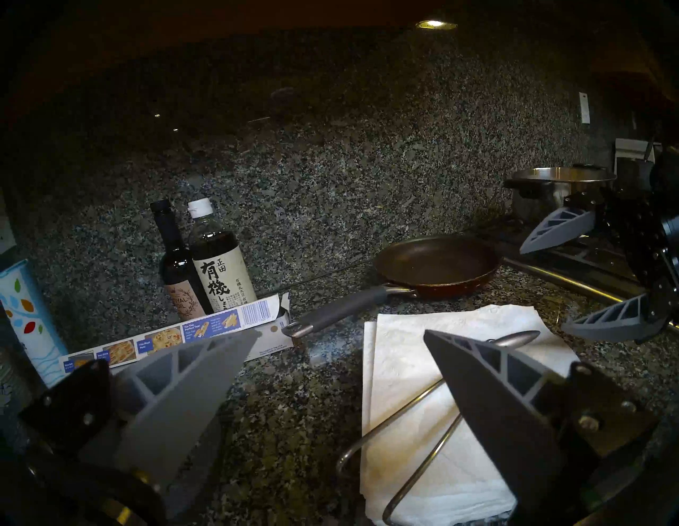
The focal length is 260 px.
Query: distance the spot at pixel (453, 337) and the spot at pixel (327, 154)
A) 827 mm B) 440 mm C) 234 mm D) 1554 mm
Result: B) 440 mm
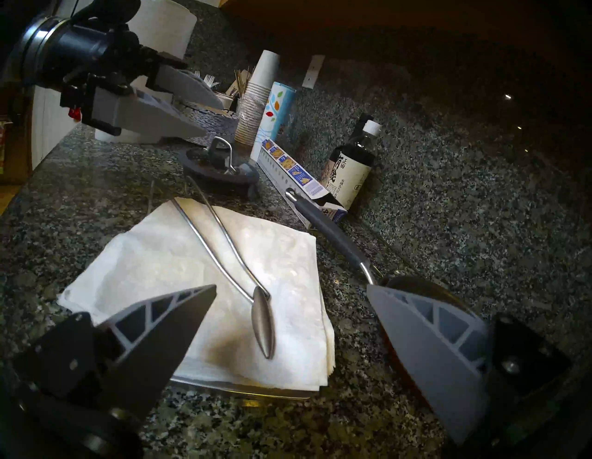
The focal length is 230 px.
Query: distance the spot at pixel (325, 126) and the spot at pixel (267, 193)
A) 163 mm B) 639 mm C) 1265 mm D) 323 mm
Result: D) 323 mm
